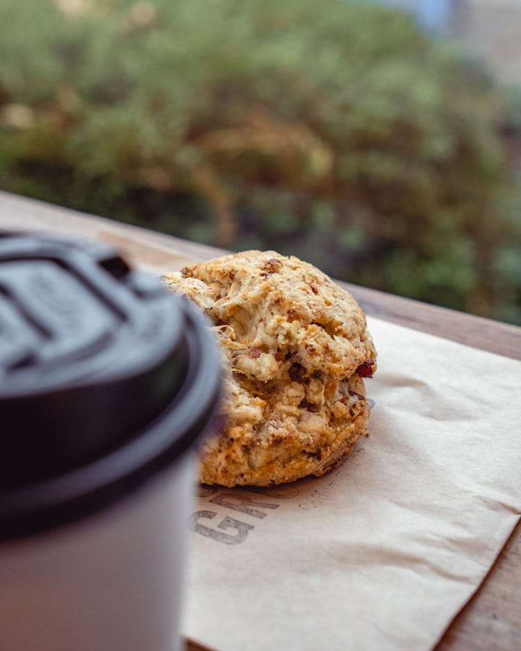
How much distance lies between the spot at (84, 333) and the scone at pixel (281, 367), point to point? Use a full sentence. Answer: Going straight from the spot at (84, 333) to the scone at pixel (281, 367) covers 12.8 cm.
Report the point-to-point distance between the spot at (304, 447) and the spot at (283, 532). Use a full sentence. Answer: The vector from the spot at (304, 447) to the spot at (283, 532) has a length of 3.0 cm.
From where the camera stands, is the scone at pixel (281, 367) or the spot at (84, 333) closer? Use a full sentence. Answer: Measured from the camera, the closer of the scone at pixel (281, 367) and the spot at (84, 333) is the spot at (84, 333).
How far from the camera would you say the spot at (283, 532) is? Use a full sentence. Answer: The distance from the camera to the spot at (283, 532) comes out to 33.7 cm.
How far off is the spot at (304, 447) from whoever took this picture? Use a full sentence. Answer: The spot at (304, 447) is at a depth of 35.3 cm.
